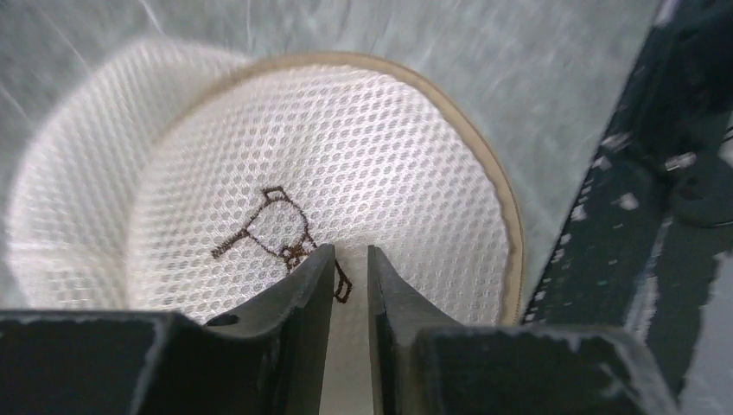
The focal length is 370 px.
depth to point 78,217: 14.8 centimeters
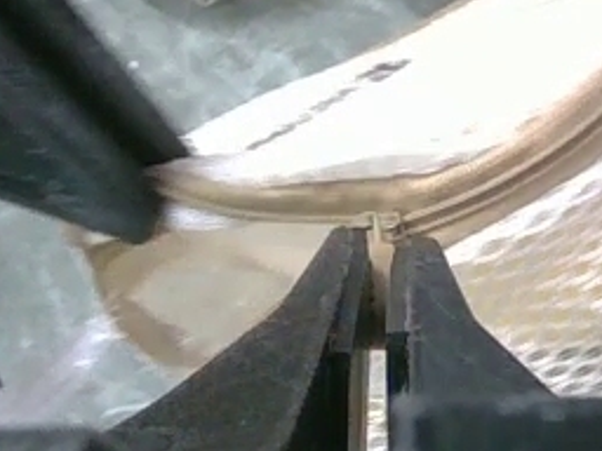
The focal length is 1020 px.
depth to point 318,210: 16.7 centimeters
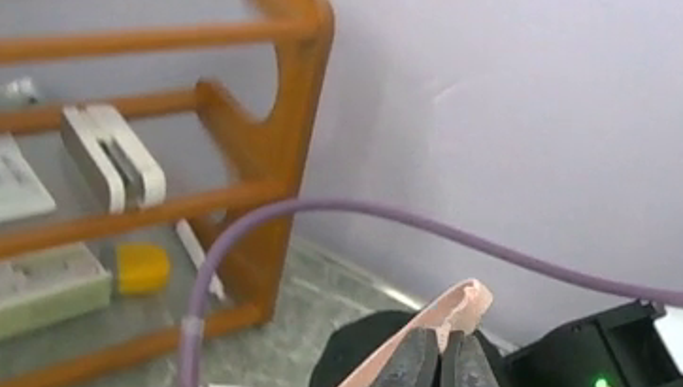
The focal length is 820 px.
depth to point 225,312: 71.4 centimeters
